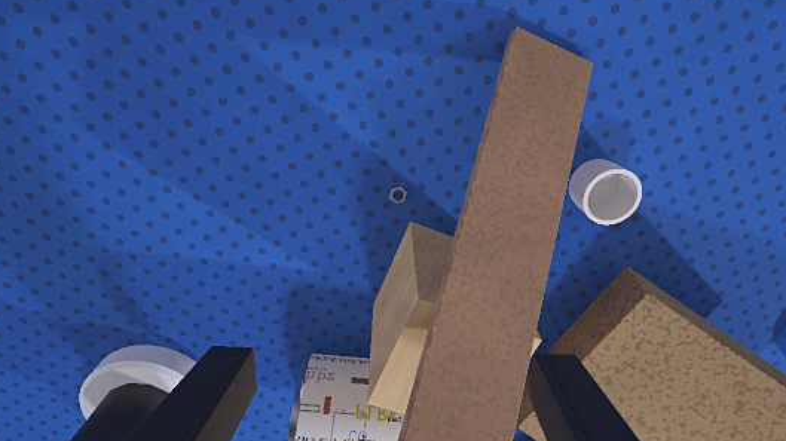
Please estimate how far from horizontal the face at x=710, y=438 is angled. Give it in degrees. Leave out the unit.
16
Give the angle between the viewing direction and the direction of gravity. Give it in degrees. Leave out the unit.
22
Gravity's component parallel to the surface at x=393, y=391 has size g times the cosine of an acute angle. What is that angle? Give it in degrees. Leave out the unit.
90
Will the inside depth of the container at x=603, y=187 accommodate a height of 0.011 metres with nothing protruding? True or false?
True
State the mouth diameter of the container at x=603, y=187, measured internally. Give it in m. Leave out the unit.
0.028
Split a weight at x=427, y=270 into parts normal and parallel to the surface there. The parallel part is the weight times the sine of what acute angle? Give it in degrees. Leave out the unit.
90
